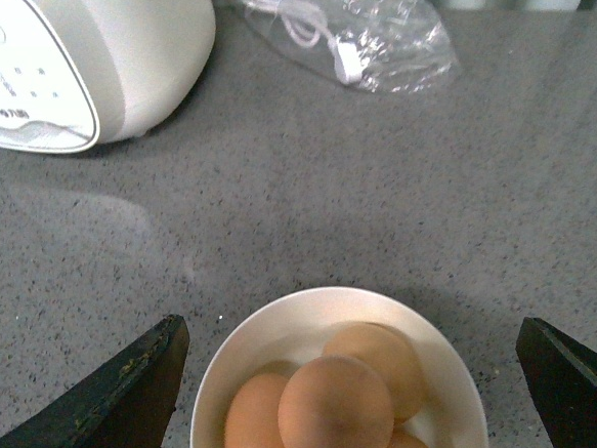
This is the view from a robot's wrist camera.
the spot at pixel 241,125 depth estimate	35.7 cm
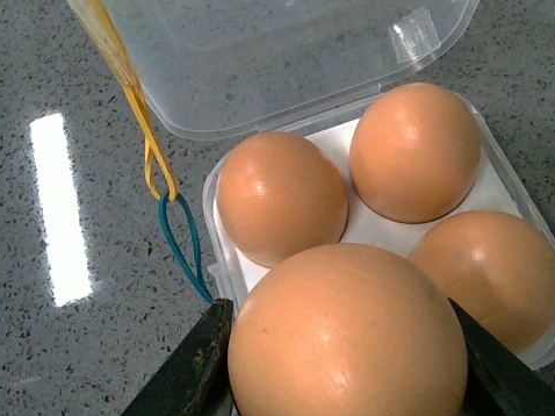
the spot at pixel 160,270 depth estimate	18.6 cm
